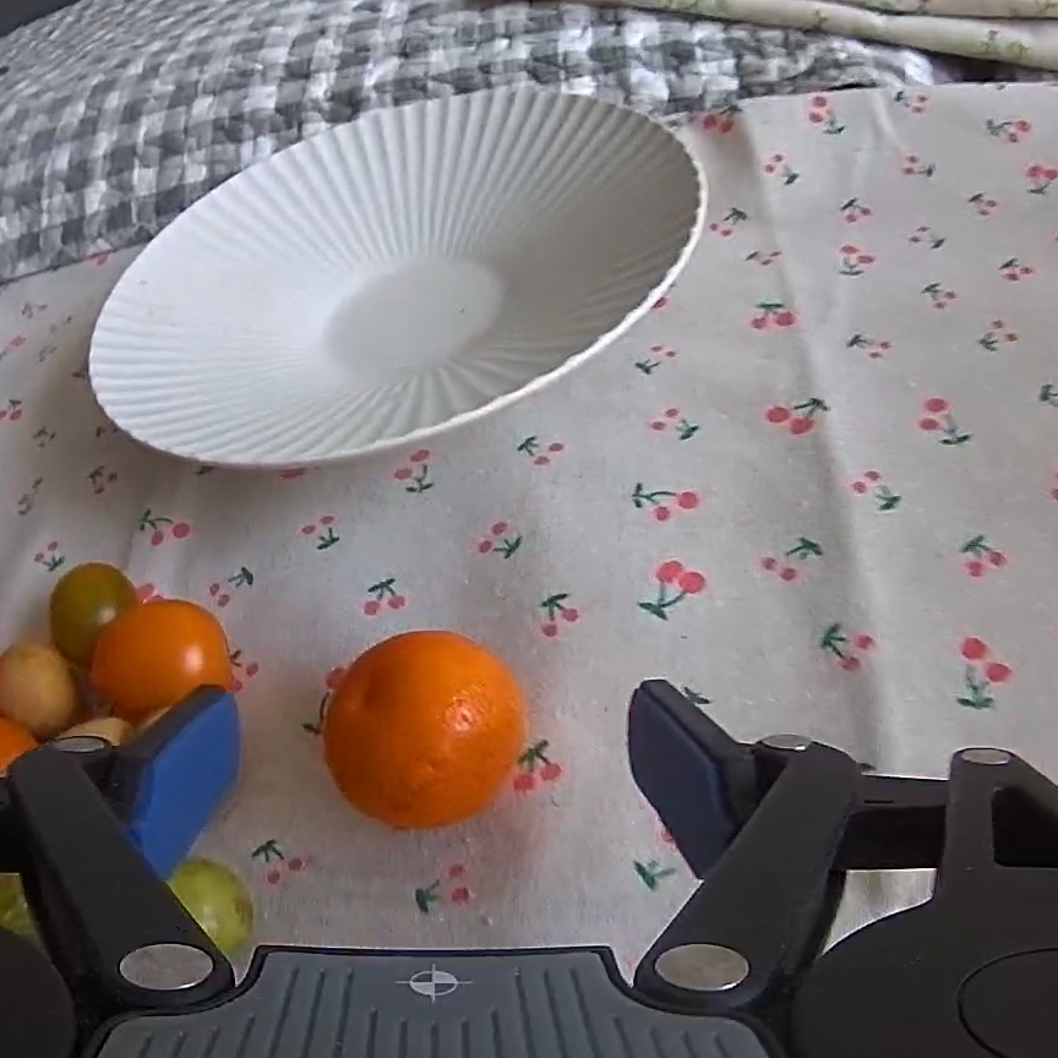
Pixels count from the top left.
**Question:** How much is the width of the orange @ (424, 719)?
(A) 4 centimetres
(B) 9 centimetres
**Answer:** A

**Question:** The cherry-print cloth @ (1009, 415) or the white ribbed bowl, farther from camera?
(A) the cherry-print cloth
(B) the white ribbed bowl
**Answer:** B

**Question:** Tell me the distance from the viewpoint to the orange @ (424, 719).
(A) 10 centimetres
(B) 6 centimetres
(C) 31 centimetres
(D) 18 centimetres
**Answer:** D

